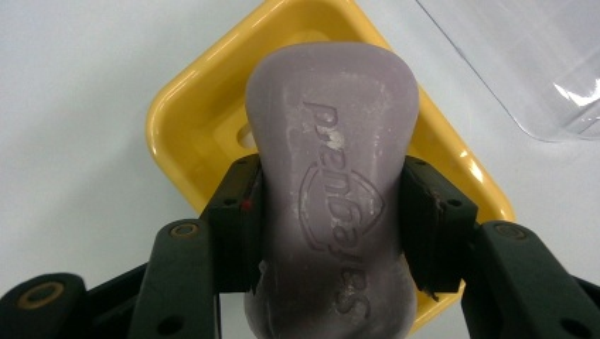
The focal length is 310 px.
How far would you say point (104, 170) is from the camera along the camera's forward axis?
15.0 cm

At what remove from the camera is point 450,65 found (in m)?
0.141

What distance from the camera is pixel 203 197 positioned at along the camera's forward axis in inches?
4.48

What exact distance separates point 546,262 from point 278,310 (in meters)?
0.056

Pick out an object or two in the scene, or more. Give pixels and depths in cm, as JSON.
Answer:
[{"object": "soap", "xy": [333, 175], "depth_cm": 7.3}, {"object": "yellow dish", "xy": [184, 127], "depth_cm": 12.3}]

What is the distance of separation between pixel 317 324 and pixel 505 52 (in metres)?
0.145

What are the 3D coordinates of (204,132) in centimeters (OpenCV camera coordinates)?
(-4.1, -1.6, 13.3)

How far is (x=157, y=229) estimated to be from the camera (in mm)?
151

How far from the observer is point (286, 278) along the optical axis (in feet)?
0.239

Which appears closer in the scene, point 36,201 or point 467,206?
point 467,206

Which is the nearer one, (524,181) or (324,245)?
(324,245)

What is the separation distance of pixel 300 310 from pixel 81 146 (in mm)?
140

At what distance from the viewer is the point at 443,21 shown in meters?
0.140

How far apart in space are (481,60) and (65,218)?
21.5 cm

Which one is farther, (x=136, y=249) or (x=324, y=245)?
(x=136, y=249)

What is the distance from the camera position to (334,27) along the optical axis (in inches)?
4.52

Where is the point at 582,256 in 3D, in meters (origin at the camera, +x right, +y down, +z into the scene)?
(0.134, 0.041, 0.145)

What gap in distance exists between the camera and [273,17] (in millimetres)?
108
